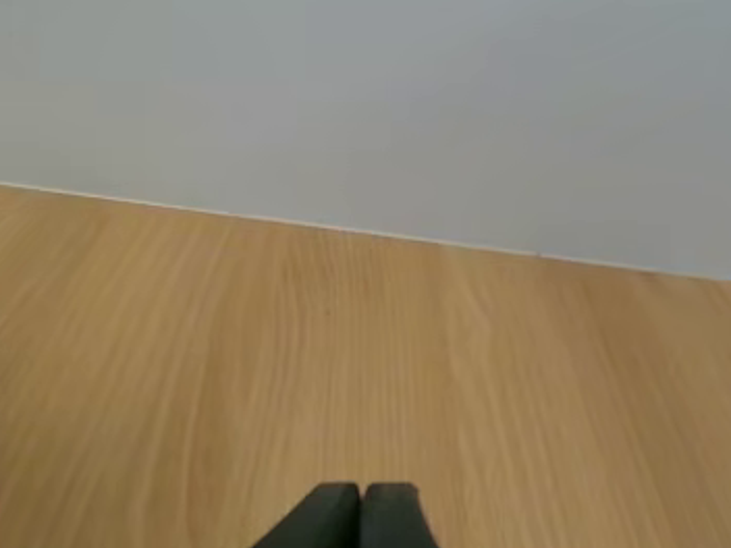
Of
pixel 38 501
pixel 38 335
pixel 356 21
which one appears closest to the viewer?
pixel 38 501

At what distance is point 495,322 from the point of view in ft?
1.414

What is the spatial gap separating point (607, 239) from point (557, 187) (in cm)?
5.0

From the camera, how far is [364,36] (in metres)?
0.441

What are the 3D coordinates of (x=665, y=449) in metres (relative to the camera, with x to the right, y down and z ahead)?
(0.137, 0.080, 0.353)

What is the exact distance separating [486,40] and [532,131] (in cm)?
5.9

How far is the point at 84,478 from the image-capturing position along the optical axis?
30.3cm

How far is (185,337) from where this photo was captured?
1.269 feet

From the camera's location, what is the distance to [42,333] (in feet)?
1.239

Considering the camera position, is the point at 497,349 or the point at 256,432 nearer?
the point at 256,432

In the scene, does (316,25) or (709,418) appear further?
(316,25)

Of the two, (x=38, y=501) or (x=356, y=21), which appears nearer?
(x=38, y=501)

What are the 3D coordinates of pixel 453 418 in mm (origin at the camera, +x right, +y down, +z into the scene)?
(40, 64, 356)

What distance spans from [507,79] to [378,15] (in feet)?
0.258

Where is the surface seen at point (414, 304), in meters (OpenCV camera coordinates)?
(0.027, 0.017, 0.438)

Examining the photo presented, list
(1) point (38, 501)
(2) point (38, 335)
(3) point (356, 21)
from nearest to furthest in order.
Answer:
1. (1) point (38, 501)
2. (2) point (38, 335)
3. (3) point (356, 21)

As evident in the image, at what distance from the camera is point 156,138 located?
1.559ft

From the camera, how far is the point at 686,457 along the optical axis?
0.350m

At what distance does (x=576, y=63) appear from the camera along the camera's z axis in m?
0.444

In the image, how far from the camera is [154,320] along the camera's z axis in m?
0.396

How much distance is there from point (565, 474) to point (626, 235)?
212 millimetres

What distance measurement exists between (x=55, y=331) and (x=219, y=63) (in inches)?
6.66

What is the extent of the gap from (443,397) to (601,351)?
0.339 feet
